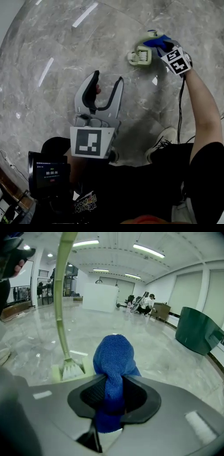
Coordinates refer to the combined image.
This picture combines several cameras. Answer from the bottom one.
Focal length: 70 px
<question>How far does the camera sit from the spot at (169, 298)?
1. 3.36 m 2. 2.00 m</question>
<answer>2</answer>
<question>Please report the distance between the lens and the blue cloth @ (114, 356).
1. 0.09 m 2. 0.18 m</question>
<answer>1</answer>
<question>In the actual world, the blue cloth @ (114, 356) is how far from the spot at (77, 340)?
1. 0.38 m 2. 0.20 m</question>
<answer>1</answer>
